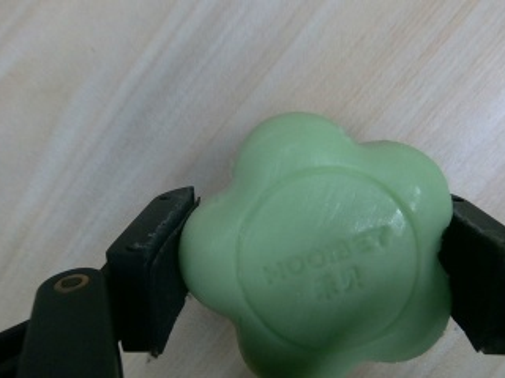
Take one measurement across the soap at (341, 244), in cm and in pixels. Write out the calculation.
Actual size ~ 5.9 cm
Endpoints: (180, 244), (439, 244)
Apparent size = 439 - 180 = 259 px
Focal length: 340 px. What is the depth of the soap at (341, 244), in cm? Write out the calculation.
Distance = focal length * actual size / apparent size = 340 * 5.9 / 259 = 7.7 cm
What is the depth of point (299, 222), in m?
0.073
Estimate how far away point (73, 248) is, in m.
0.119
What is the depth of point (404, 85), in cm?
11.5
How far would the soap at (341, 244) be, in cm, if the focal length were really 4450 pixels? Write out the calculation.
Distance = focal length * actual size / apparent size = 4450 * 5.9 / 259 = 101.4 cm
